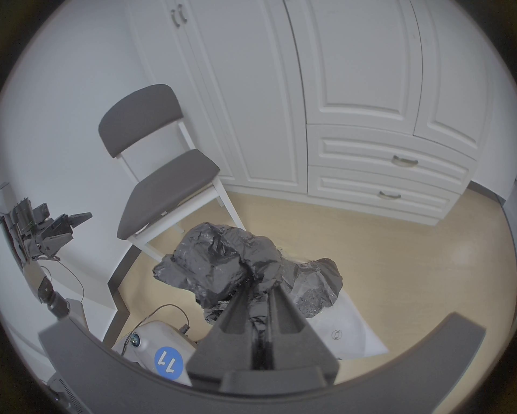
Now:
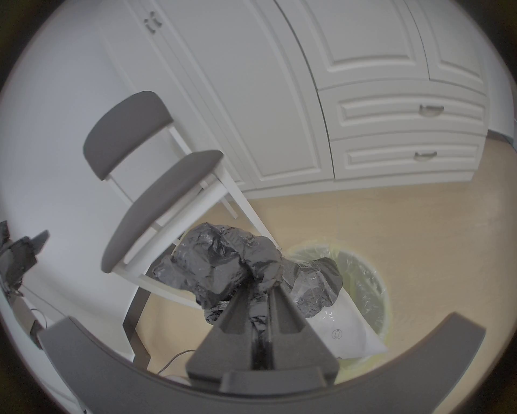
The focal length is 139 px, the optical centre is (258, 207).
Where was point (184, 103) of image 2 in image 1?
[195, 101]
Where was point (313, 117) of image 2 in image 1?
[299, 144]
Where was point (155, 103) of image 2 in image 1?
[170, 97]
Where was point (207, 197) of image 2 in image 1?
[202, 197]
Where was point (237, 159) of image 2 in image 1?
[232, 159]
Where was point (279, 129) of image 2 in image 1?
[269, 146]
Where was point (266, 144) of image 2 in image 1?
[258, 154]
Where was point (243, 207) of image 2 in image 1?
[226, 206]
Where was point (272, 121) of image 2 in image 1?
[266, 138]
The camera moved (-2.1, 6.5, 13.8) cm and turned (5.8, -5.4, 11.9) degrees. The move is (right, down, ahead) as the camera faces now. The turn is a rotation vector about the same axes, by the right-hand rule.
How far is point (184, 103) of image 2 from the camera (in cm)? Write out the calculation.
Same point in image 1: (195, 101)
Lens distortion: too large to triangulate
Depth: about 47.9 cm
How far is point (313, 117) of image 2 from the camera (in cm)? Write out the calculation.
Same point in image 1: (299, 144)
Lens distortion: too large to triangulate
Depth: about 40.8 cm
